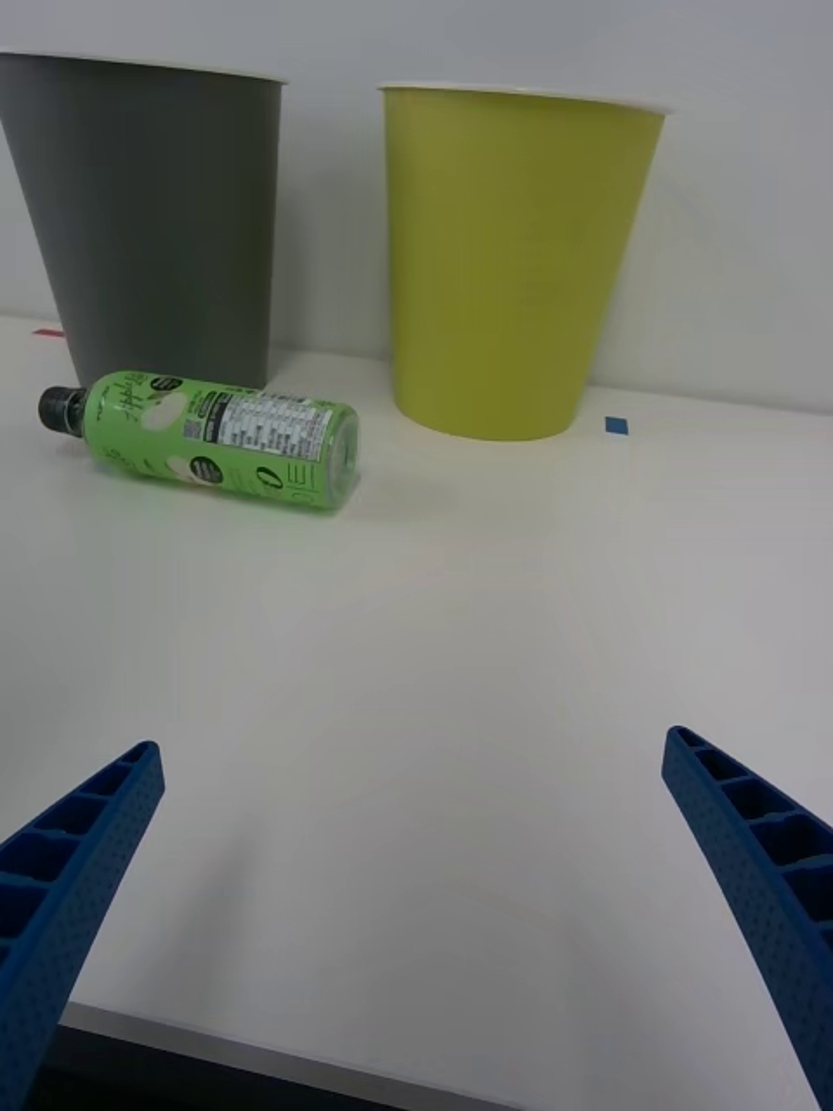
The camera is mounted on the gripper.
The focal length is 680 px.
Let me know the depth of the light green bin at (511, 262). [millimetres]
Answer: Roughly 452 millimetres.
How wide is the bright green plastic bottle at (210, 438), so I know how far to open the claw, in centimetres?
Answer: Best guess: 6.3 centimetres.
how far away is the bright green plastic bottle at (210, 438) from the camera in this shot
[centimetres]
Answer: Maybe 39.3 centimetres.
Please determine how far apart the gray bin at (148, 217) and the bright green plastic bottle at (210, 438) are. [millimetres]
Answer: Somewhere around 180 millimetres.
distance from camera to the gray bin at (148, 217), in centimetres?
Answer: 45.2 centimetres.
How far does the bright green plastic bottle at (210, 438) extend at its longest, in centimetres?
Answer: Around 20.9 centimetres, longest side.
